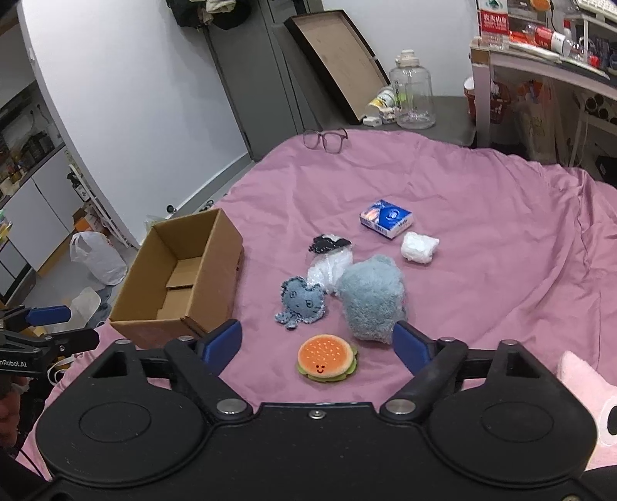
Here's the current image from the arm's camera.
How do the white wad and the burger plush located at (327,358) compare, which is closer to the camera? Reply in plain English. Looking at the white wad and the burger plush located at (327,358), what sits nearer the lens is the burger plush.
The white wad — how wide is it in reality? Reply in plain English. The white wad has a width of 4.5 centimetres.
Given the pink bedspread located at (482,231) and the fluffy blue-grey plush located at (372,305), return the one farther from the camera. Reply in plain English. Looking at the pink bedspread and the fluffy blue-grey plush located at (372,305), the one further back is the pink bedspread.
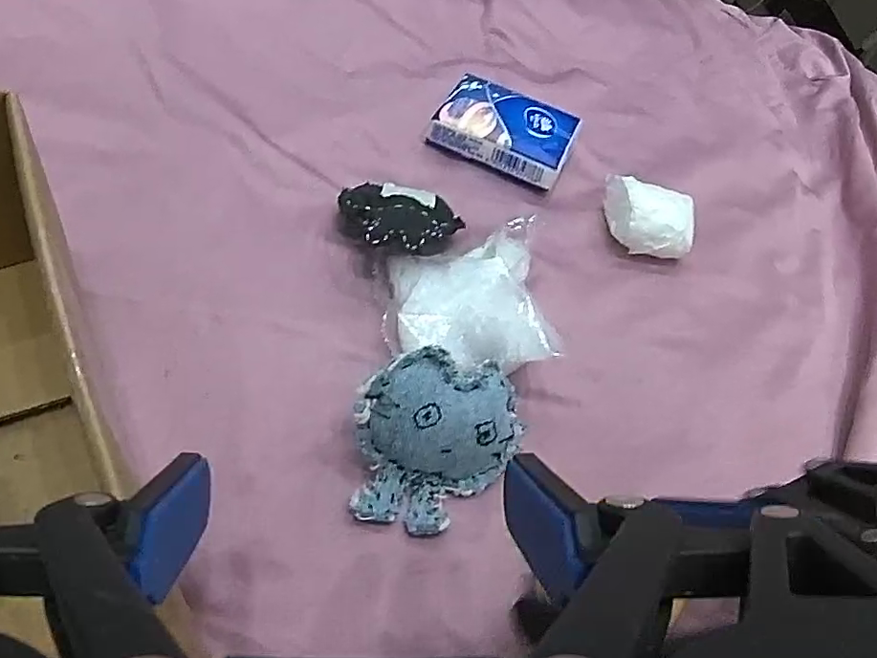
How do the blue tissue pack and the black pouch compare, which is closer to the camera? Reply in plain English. Looking at the blue tissue pack and the black pouch, what sits nearer the lens is the black pouch.
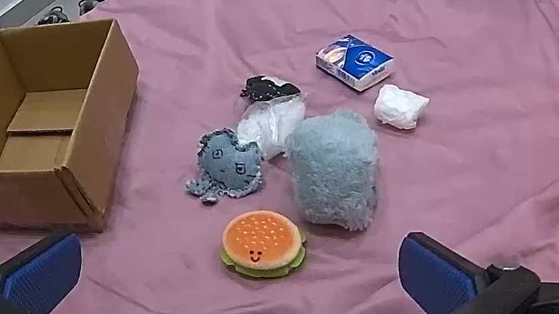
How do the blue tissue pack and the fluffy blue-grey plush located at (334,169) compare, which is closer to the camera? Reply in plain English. Looking at the blue tissue pack and the fluffy blue-grey plush located at (334,169), what sits nearer the lens is the fluffy blue-grey plush.
